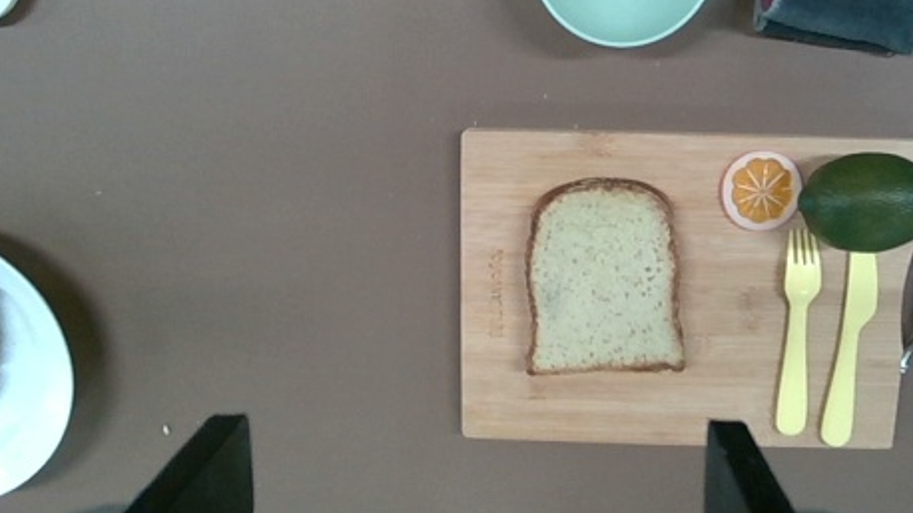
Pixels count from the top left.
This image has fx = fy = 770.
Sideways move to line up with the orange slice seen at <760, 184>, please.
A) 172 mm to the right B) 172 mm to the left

A) 172 mm to the right

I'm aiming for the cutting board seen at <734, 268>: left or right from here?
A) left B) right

B) right

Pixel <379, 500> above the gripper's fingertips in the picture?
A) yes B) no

B) no

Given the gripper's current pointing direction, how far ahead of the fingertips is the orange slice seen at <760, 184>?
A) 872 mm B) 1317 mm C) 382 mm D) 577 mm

C) 382 mm

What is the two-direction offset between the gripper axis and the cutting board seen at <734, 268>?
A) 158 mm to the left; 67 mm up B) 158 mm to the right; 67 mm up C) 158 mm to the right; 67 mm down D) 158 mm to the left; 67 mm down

C) 158 mm to the right; 67 mm down

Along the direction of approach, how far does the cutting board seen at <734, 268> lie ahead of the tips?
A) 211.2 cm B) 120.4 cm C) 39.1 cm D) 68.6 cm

C) 39.1 cm

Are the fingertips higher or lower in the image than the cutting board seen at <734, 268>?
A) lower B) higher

A) lower

